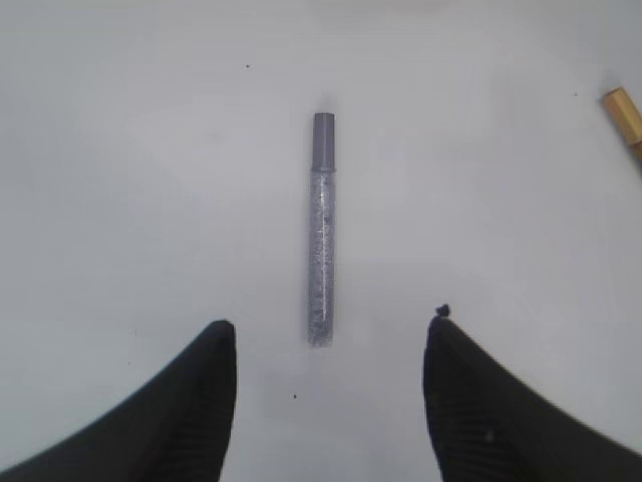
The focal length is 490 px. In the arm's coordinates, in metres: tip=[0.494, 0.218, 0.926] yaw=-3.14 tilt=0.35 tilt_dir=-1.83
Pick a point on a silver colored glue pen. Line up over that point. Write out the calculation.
Silver colored glue pen: at (322, 180)
Going straight down, the gripper lands at: (300, 279)
Offset right in the image ≈ 0.011 m
Offset up in the image ≈ 0.056 m
Image right, in the arm's axes = (cos(yaw), sin(yaw)) = (cos(-3.14), sin(-3.14)) = (-1.000, -0.002)
Image up, in the arm's axes = (-sin(yaw), cos(yaw)) = (0.002, -1.000)
Move = offset right × image right + offset up × image up = 0.011 × (-1.000, -0.002) + 0.056 × (0.002, -1.000) = (-0.011, -0.056) m
New position = tip + move = (0.494, 0.218) + (-0.011, -0.056) = (0.483, 0.162) m
Length of the move = √((-0.011)² + (-0.056)²) = 0.057 m
Already lined up (within 0.02 m)? 0.057 ≥ 0.02, so no
